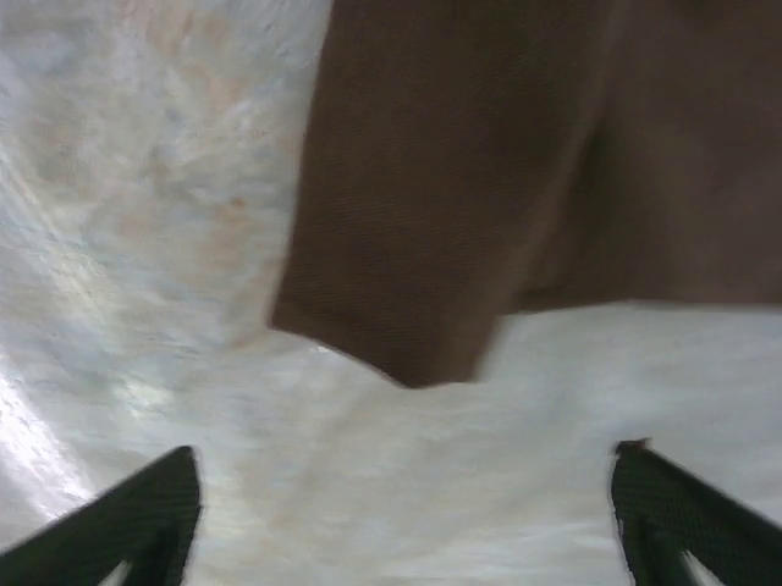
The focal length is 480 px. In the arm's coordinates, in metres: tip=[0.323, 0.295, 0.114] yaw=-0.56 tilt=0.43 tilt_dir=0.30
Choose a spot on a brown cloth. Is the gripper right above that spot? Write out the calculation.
Brown cloth: at (433, 216)
Spot straight below the gripper: (325, 346)
Error right in the image ≈ 0.034 m
Error up in the image ≈ 0.052 m
Image right, in the arm's axes = (cos(yaw), sin(yaw)) = (cos(-0.56), sin(-0.56)) = (0.847, -0.531)
Image up, in the arm's axes = (-sin(yaw), cos(yaw)) = (0.531, 0.847)
Move = error right · image right + error up · image up = 0.034 · (0.847, -0.531) + 0.052 · (0.531, 0.847) = (0.056, 0.026) m
New position = tip + move = (0.323, 0.295) + (0.056, 0.026) = (0.379, 0.321) m
Length of the move = √(0.056² + 0.026²) = 0.062 m
Lined up (within 0.02 m)? 0.062 ≥ 0.02, so no
